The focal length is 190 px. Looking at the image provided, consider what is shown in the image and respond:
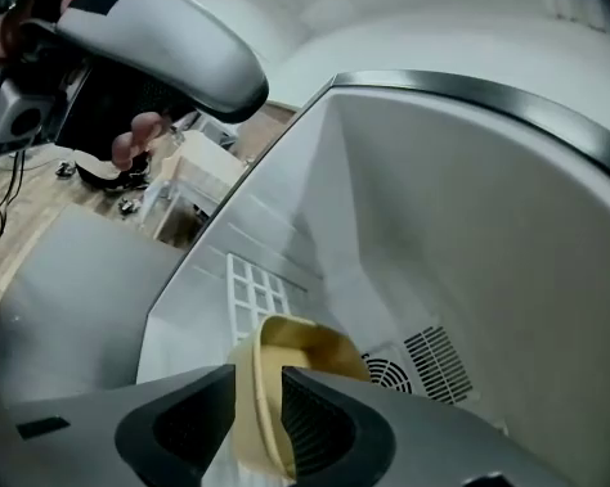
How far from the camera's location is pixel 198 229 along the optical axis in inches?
68.27

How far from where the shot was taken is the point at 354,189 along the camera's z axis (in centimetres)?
21.5

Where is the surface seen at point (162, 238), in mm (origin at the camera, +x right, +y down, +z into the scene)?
(-1132, -69, 1302)

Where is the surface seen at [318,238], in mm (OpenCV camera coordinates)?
(17, -7, 247)

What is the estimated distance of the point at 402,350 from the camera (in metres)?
0.203

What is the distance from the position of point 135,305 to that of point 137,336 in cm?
6.8

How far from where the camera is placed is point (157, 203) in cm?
130.8

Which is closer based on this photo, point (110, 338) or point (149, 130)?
point (149, 130)

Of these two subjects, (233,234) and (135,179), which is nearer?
(233,234)

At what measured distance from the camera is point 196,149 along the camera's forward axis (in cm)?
108.0

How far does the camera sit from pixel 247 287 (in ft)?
0.719

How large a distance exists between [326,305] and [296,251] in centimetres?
10.7

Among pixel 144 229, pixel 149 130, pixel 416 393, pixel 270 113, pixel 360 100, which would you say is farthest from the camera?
pixel 270 113

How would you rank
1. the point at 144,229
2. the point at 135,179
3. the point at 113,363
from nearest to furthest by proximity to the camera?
the point at 113,363, the point at 144,229, the point at 135,179

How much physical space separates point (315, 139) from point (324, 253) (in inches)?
5.82

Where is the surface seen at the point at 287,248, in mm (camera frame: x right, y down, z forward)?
(-22, 6, 246)

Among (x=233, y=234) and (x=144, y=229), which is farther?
(x=144, y=229)

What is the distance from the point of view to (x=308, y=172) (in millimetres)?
189

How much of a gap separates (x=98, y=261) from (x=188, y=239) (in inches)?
55.61

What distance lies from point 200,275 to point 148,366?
0.613 feet

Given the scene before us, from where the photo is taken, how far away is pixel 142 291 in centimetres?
31.8

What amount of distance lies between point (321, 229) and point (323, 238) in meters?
0.015

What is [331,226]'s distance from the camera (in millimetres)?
241
